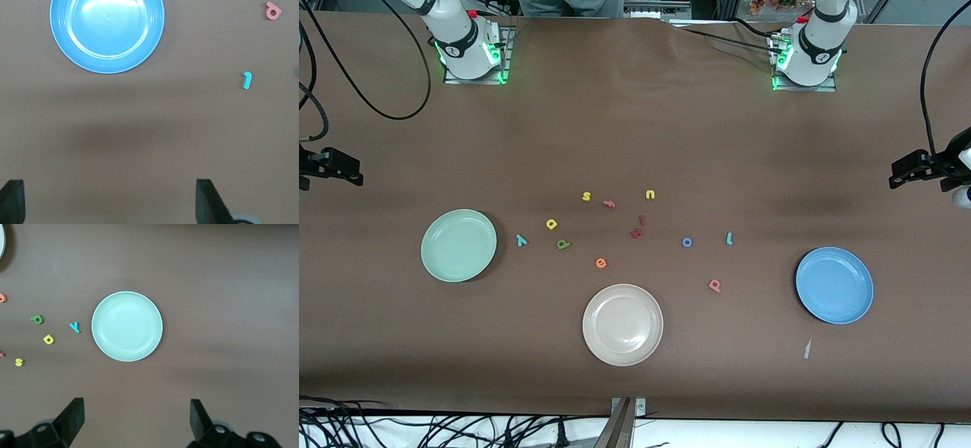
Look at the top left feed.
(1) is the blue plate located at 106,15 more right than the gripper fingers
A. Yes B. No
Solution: B. No
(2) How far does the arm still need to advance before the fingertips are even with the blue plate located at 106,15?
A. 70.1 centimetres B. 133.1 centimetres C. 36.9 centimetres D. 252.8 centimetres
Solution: C. 36.9 centimetres
